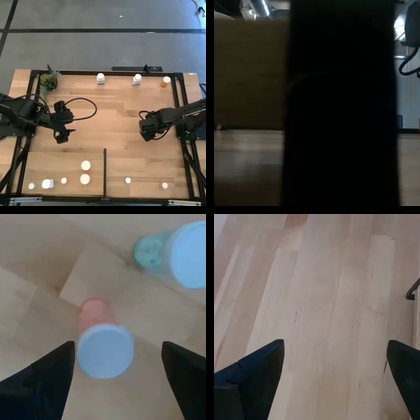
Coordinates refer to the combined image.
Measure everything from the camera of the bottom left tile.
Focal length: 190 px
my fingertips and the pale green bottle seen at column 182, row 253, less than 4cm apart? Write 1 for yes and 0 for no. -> 0
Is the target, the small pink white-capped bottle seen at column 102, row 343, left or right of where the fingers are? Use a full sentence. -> In this image, the small pink white-capped bottle seen at column 102, row 343 sits on the gripper's left.
